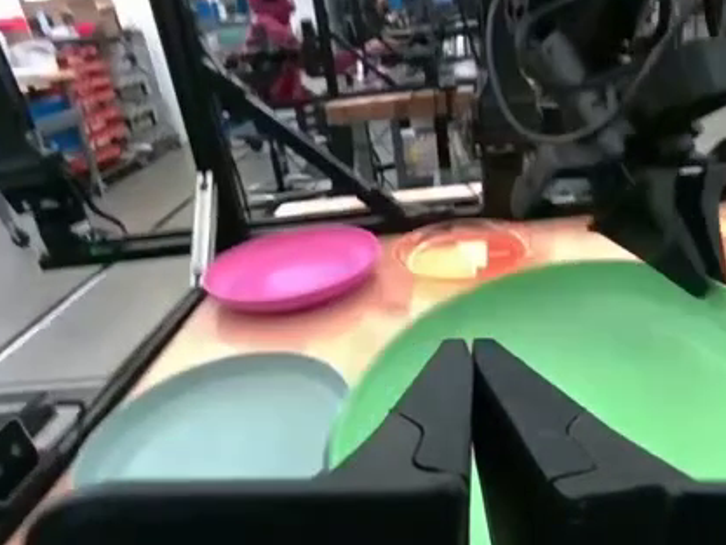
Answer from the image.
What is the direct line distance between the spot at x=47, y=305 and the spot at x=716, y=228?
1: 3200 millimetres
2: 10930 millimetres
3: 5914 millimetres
1

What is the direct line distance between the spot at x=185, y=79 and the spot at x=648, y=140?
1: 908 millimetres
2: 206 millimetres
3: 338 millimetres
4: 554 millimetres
4

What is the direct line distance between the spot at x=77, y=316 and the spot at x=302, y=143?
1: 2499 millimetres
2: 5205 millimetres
1

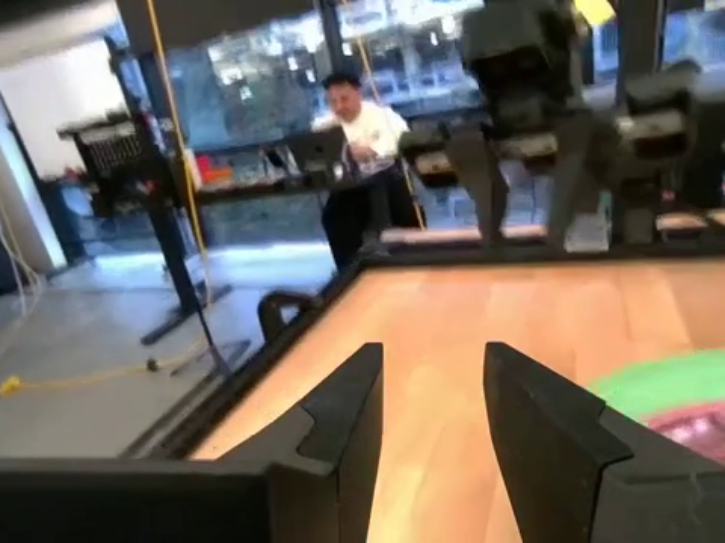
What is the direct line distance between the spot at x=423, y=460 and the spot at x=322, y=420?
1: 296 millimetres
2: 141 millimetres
1

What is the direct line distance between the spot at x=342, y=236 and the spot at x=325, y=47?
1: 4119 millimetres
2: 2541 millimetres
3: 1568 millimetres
3

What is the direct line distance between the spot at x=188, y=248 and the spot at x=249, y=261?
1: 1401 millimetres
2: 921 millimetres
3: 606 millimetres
3

